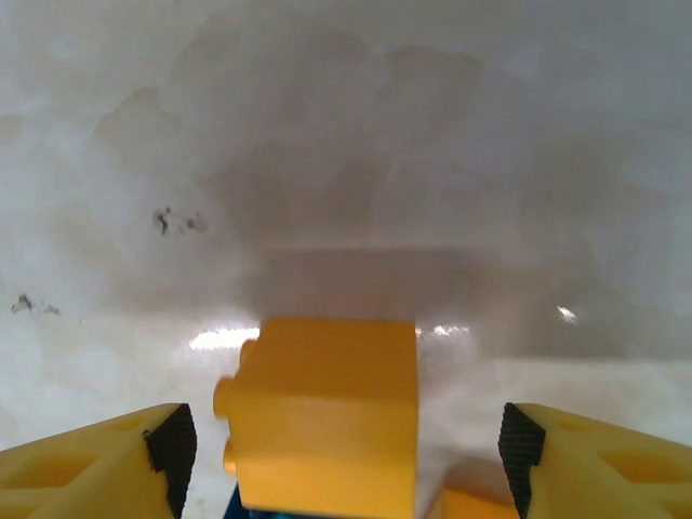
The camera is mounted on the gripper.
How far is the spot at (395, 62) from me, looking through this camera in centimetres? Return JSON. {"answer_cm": 8.7}
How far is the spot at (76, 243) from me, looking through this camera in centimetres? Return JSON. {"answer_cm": 11.2}
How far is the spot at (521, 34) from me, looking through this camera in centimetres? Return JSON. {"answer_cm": 8.2}
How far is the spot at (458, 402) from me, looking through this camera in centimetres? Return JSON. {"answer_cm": 11.5}
